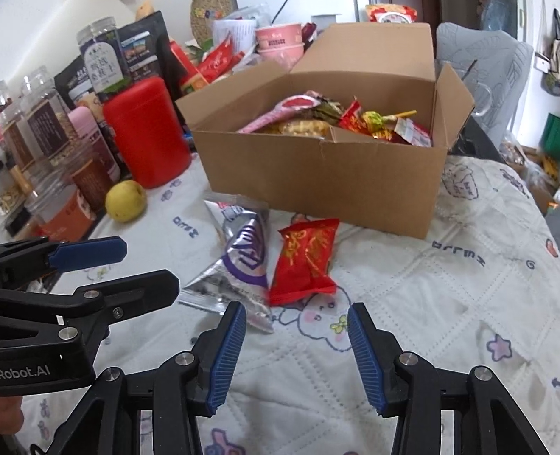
[request] What's the distance to the spot at pixel (150, 305) from the camera position?
[reply] Roughly 103mm.
[request] what is distance between the spot at pixel (515, 291) and the spot at pixel (402, 52)
[reply] Roughly 386mm.
[request] What distance separates the spot at pixel (287, 32) from the camera?
[reply] Roughly 351mm.
